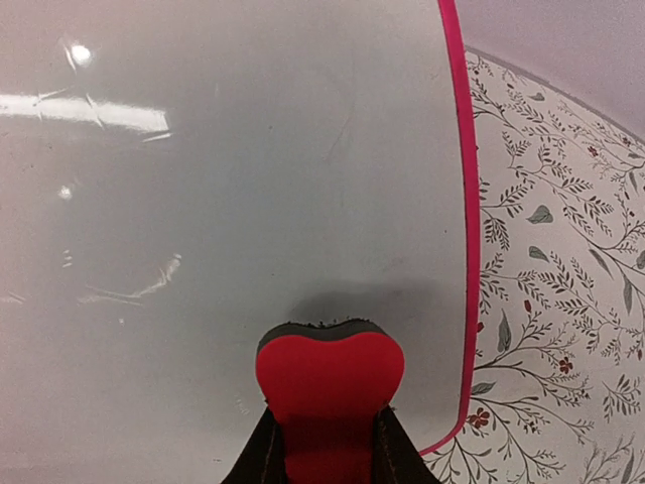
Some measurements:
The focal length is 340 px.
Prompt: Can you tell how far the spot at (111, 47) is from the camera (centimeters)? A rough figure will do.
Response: 7 centimeters

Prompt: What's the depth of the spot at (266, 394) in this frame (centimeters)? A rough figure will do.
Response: 8 centimeters

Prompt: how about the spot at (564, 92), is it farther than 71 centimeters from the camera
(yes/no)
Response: no

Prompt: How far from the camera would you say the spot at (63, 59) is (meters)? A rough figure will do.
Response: 0.07 meters

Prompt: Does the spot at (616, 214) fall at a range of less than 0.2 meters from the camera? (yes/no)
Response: no

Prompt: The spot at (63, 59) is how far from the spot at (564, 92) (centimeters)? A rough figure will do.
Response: 49 centimeters

